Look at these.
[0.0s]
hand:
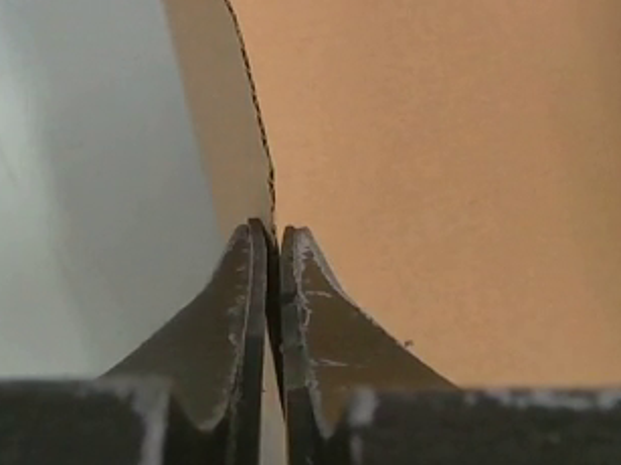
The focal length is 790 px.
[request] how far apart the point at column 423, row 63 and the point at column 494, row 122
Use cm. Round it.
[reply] Roughly 3 centimetres in a straight line.
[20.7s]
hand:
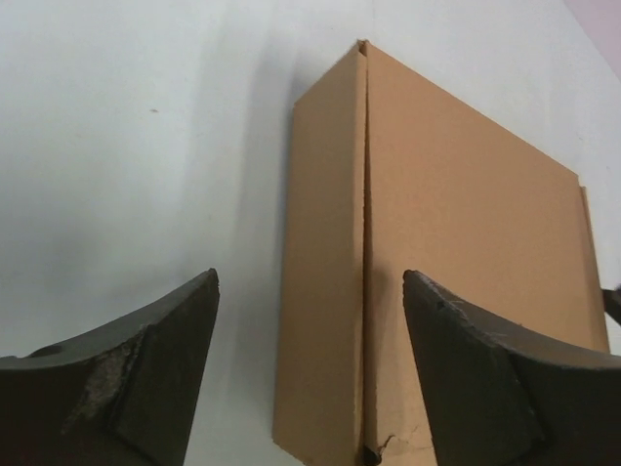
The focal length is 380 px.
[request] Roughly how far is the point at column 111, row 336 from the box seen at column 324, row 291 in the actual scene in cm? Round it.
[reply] It's about 10 centimetres.
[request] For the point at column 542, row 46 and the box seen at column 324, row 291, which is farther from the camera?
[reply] The point at column 542, row 46 is farther.
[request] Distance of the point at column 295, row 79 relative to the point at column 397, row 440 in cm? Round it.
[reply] Roughly 20 centimetres in a straight line.
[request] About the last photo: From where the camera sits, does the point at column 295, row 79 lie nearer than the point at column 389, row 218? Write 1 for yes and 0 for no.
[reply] 0
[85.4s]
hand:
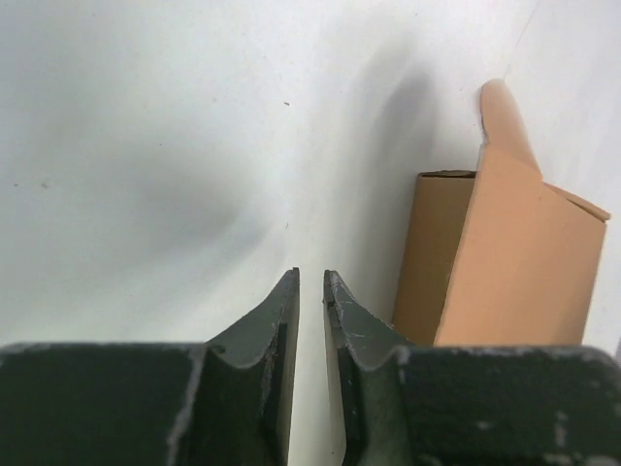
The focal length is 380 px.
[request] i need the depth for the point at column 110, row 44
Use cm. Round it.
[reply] Maybe 13 centimetres.
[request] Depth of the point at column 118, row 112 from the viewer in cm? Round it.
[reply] I'd estimate 13 centimetres.
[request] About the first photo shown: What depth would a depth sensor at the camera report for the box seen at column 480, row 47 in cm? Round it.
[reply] Around 24 centimetres.
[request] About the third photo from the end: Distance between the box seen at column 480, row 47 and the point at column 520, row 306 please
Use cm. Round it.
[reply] Estimated: 8 centimetres.
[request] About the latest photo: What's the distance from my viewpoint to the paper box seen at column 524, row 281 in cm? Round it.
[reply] Looks like 21 centimetres.
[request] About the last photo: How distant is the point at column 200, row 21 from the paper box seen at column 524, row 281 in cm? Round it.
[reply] Straight line: 21 centimetres.
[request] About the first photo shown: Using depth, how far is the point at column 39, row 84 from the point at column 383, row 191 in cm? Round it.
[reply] Best guess: 14 centimetres.
